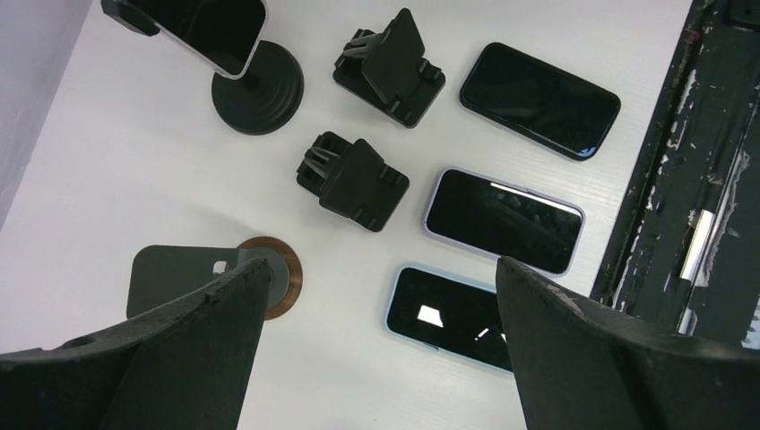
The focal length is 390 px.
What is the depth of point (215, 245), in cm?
45.4
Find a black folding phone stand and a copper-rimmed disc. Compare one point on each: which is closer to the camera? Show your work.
Black folding phone stand: pixel (384, 71), depth: about 35.6 cm
Copper-rimmed disc: pixel (267, 242), depth: about 43.9 cm
Depths: 35.6 < 43.9
Closer: black folding phone stand
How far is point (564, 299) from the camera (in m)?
0.097
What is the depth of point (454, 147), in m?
0.416
